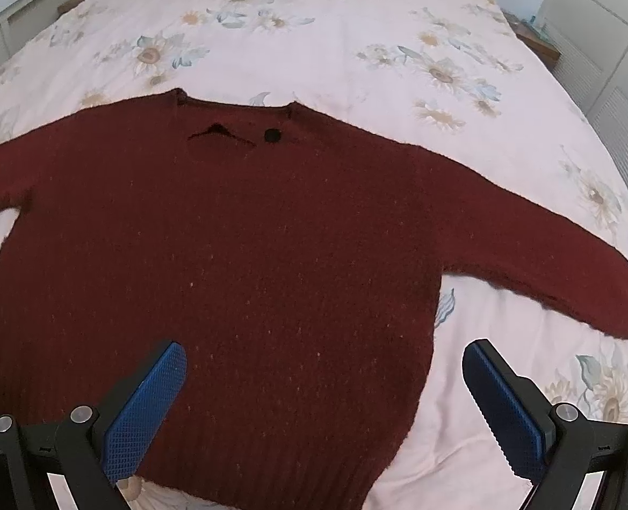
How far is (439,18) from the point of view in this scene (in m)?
0.73

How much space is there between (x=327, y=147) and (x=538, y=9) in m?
2.04

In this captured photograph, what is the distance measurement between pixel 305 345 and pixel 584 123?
82.9 cm

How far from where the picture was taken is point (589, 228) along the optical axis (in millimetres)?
379

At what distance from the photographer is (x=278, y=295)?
290 mm

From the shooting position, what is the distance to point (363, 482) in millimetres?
210

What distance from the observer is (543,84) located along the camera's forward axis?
2.046 ft

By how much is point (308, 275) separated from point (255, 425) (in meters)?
0.14

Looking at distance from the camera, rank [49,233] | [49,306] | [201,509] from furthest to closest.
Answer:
1. [49,233]
2. [49,306]
3. [201,509]

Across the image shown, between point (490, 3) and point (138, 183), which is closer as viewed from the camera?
point (138, 183)

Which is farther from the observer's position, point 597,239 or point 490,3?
point 490,3

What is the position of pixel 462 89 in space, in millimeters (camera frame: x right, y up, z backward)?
(271, 304, -511)

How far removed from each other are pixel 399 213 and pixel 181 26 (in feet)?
2.07

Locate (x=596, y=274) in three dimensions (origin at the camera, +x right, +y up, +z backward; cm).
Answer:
(38.9, -3.1, -33.5)

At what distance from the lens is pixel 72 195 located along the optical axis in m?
0.31

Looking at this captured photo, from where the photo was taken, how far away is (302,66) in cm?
48.4

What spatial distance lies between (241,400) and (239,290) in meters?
0.10

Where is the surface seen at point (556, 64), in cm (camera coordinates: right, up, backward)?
(129.6, 102.1, -120.5)

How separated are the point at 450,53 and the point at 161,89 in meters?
0.60

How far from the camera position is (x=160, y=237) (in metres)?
0.30

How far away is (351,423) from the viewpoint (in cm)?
24.0

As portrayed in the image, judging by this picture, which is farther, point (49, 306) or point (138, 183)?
point (138, 183)

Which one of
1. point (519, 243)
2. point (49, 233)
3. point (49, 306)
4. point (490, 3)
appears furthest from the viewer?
point (490, 3)
